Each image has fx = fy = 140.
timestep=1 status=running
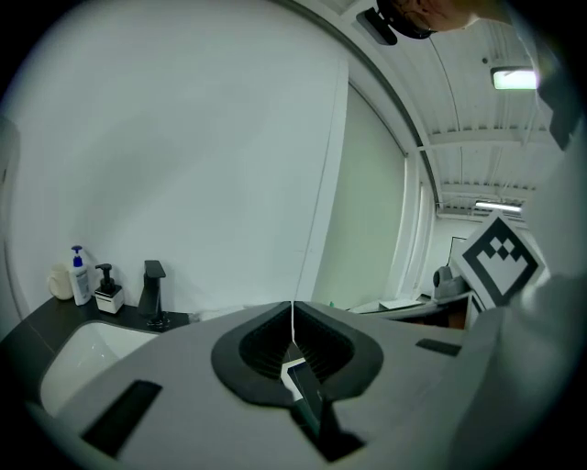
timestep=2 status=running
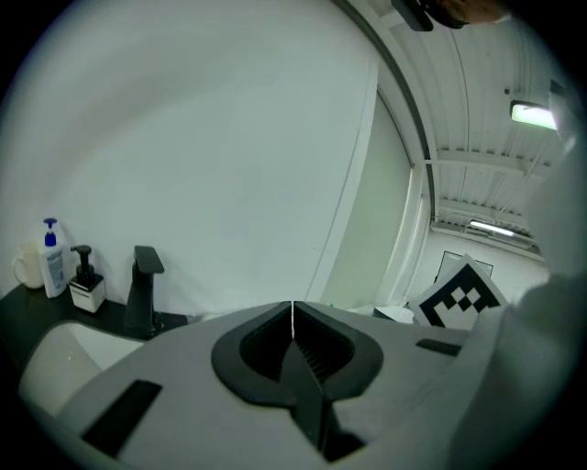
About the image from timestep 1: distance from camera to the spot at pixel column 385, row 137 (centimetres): 122.2
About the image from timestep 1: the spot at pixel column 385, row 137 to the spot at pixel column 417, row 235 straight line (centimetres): 146.9
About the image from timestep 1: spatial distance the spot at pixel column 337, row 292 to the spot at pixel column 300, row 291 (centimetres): 59.4
